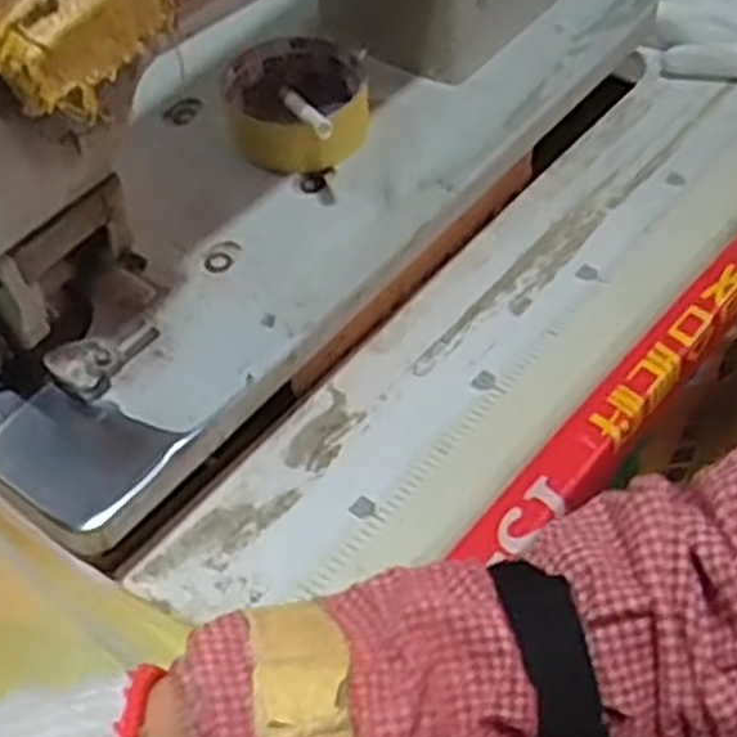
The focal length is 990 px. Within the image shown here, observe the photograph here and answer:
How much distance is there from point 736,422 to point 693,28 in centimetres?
39.6

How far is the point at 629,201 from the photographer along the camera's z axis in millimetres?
616

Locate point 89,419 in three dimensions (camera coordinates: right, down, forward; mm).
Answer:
(-130, 24, 458)

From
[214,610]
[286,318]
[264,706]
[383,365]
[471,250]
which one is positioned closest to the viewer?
[264,706]

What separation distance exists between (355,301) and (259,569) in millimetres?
143

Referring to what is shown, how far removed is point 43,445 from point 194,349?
0.275 feet

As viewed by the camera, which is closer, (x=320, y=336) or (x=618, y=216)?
(x=320, y=336)

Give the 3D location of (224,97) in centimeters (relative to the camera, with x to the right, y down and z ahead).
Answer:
(-8.0, -14.9, 56.6)

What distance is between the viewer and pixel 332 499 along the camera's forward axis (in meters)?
0.477

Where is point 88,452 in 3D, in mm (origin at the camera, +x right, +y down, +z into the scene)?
(-129, 39, 451)

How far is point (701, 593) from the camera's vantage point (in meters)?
0.307

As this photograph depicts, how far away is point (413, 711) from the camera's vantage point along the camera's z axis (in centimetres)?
28.4

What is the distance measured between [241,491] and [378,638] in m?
0.197

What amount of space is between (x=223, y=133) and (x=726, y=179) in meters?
0.310

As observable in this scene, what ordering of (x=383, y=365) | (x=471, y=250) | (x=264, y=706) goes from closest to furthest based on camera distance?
(x=264, y=706) < (x=383, y=365) < (x=471, y=250)

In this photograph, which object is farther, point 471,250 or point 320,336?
point 471,250

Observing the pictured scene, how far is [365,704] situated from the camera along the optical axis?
0.929 feet

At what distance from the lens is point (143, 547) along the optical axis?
1.529 ft

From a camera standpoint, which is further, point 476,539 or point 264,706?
point 476,539

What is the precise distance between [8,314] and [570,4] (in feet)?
1.312

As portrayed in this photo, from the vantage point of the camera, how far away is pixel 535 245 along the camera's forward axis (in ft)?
1.955

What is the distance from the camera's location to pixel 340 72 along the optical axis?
592mm

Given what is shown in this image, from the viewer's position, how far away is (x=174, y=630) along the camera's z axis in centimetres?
41.5
